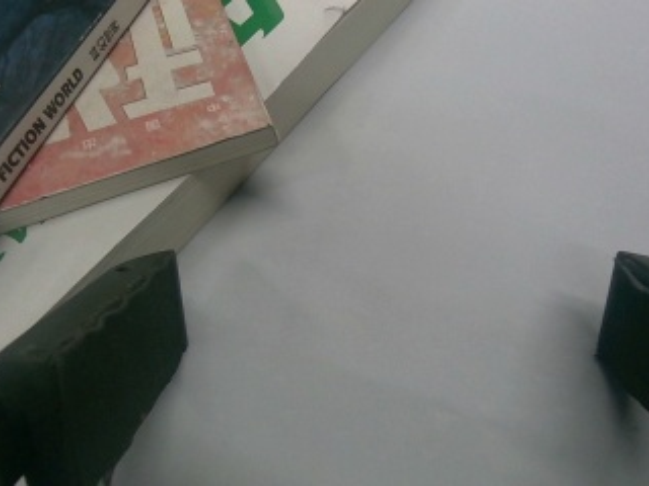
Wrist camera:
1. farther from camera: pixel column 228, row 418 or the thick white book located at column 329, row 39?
The thick white book located at column 329, row 39.
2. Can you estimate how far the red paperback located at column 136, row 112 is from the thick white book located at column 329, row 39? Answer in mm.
~53mm.
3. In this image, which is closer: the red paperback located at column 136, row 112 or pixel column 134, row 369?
Pixel column 134, row 369.
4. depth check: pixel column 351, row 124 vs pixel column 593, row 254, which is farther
Pixel column 351, row 124.
